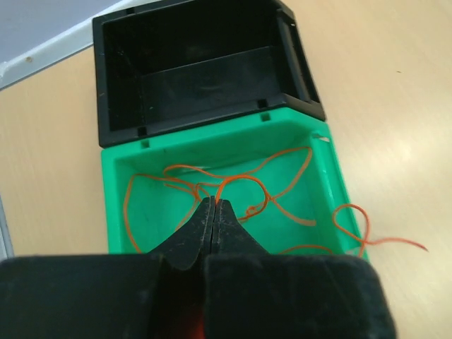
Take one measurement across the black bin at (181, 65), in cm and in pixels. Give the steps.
Real size ≈ 17.8 cm
Edges: (97, 78), (303, 52)
Size in the image = √((303 - 97)² + (78 - 52)²) = 208 px
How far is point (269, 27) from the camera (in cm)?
26.7
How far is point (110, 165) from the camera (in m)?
0.20
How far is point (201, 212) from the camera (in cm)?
11.7
